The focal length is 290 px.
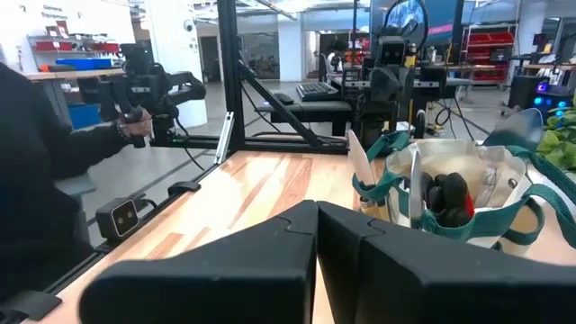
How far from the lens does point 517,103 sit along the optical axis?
4424mm

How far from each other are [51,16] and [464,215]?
479.7 centimetres

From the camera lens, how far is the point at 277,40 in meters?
4.937

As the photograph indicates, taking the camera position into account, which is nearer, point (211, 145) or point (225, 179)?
point (225, 179)

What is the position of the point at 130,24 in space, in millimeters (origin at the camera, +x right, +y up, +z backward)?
(-2419, 2119, -4448)

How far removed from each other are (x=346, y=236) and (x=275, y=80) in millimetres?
5082

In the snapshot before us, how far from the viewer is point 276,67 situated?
4909mm

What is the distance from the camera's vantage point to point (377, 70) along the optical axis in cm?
53.0

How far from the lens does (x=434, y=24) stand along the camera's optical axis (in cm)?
90.8

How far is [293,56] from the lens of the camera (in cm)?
481.9

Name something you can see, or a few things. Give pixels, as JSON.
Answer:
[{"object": "wooden handle", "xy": [360, 163]}]

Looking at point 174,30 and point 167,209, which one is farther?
point 174,30

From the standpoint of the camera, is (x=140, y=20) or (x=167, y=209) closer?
(x=167, y=209)

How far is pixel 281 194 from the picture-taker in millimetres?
547

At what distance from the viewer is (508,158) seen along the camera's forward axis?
0.298 meters

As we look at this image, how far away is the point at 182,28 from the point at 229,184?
366.4cm

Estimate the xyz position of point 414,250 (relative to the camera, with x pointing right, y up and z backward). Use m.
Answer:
(0.023, -0.016, -0.054)

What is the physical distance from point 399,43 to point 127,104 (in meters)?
0.555
